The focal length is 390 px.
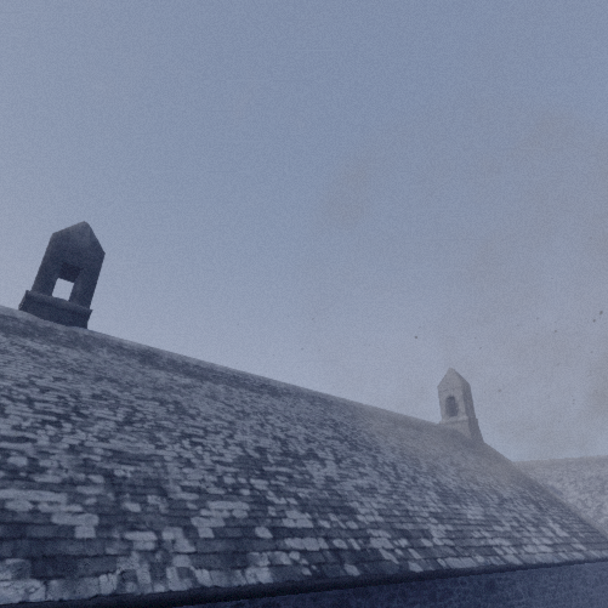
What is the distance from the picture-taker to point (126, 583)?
4.99 metres

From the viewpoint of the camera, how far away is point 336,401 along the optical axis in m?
17.9

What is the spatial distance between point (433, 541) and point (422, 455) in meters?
6.29

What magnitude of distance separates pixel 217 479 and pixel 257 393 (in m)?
6.27

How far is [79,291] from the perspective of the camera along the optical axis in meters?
12.5

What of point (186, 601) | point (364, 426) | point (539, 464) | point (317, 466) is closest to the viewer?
point (186, 601)

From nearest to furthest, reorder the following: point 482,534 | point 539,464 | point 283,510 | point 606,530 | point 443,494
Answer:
point 283,510 → point 482,534 → point 443,494 → point 606,530 → point 539,464

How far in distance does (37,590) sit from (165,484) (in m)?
2.94

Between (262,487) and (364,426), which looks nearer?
(262,487)

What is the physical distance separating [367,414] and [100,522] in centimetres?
1415

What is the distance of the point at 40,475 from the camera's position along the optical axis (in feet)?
19.8

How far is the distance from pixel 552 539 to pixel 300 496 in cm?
1159

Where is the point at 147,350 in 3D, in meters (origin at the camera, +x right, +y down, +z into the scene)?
(-5.37, 1.68, 13.01)

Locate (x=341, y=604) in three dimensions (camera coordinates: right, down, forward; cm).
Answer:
(71, 578, 703)

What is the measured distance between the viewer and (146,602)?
4.92 m

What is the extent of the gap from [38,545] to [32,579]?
516 millimetres

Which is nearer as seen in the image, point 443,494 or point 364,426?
point 443,494

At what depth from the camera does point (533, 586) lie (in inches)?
451

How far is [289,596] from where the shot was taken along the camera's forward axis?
254 inches

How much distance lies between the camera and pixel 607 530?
18.0 m

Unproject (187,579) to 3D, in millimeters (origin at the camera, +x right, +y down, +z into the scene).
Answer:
(-1753, 4176, 5487)

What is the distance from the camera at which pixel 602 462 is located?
30.7 m

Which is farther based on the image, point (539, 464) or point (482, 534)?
point (539, 464)
